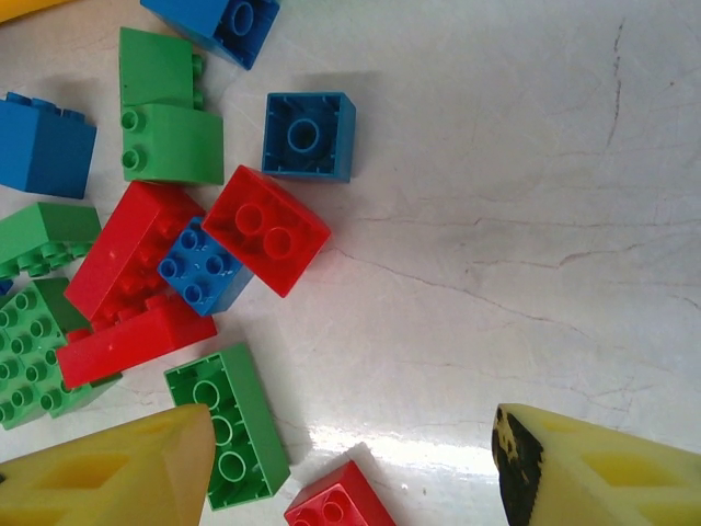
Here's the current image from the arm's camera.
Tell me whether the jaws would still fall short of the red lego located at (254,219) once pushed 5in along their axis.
no

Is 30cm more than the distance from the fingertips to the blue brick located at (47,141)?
yes

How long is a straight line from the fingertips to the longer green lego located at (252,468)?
Close to 0.116m.

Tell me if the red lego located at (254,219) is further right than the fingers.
no

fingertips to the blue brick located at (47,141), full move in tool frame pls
Go 0.142m left, 0.036m up and 0.136m forward.

